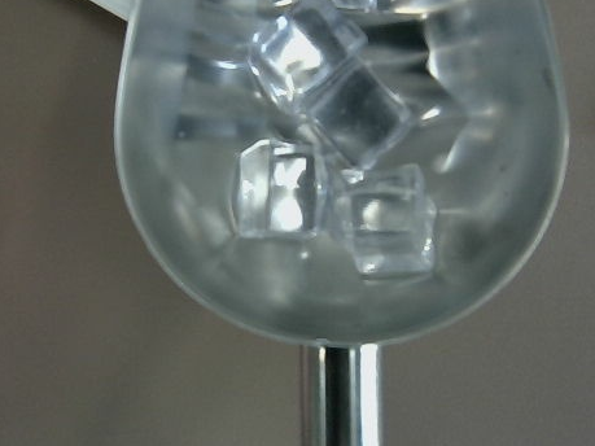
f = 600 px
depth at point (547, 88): 19.8 centimetres.
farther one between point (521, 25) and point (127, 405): Point (127, 405).
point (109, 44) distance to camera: 29.7 centimetres.
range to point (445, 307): 10.7 centimetres.
